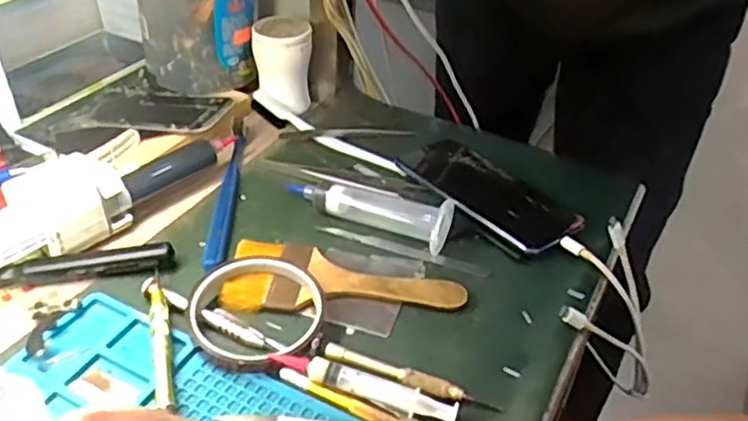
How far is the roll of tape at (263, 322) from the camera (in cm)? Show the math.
Edges: (187, 313), (323, 313)
True span parallel to the image plane: about 8.9 cm
Span in pixels = 323 - 187 = 136 px
Focal length: about 670 px
Distance = focal length * true span / span in pixels = 670 * 8.9 / 136 = 43.8 cm
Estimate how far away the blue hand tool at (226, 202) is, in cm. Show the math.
Edges: (241, 134), (210, 269)
True span parallel to the image plane: about 11.2 cm
Span in pixels = sqrt((241 - 210)^2 + (269 - 134)^2) = 139 px
Distance = focal length * true span / span in pixels = 670 * 11.2 / 139 = 54.0 cm
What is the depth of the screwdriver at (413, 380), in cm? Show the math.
Edges: (324, 347), (502, 410)
True span parallel to the image plane: about 11.4 cm
Span in pixels = sqrt((502 - 324)^2 + (410 - 347)^2) = 189 px
Distance = focal length * true span / span in pixels = 670 * 11.4 / 189 = 40.4 cm
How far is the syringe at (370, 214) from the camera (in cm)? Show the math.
Edges: (287, 184), (445, 244)
True span parallel to the image plane: about 13.2 cm
Span in pixels = sqrt((445 - 287)^2 + (244 - 184)^2) = 169 px
Distance = focal length * true span / span in pixels = 670 * 13.2 / 169 = 52.3 cm
